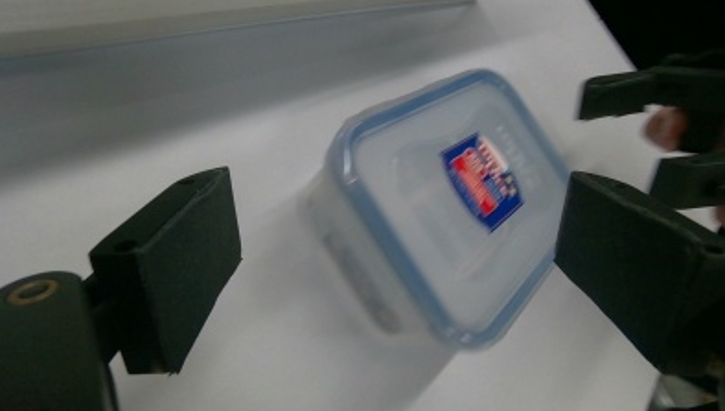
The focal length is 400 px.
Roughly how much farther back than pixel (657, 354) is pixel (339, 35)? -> Close to 15.1 centimetres.
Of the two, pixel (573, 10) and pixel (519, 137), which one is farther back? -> Pixel (573, 10) is the farther one.
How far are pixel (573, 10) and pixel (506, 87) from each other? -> The distance is about 32.0 centimetres.
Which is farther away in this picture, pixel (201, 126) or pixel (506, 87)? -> Pixel (506, 87) lies farther out.
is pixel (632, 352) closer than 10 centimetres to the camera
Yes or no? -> no
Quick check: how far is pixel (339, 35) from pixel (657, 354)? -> Just about 20.5 centimetres.
